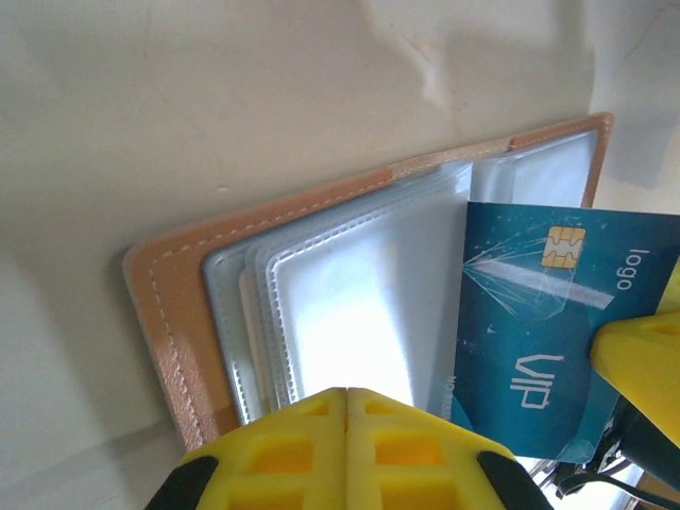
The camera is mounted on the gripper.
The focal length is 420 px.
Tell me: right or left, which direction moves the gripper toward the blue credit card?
Right
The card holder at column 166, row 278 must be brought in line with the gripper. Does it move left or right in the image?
Right
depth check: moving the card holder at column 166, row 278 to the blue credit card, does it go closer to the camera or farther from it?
Farther
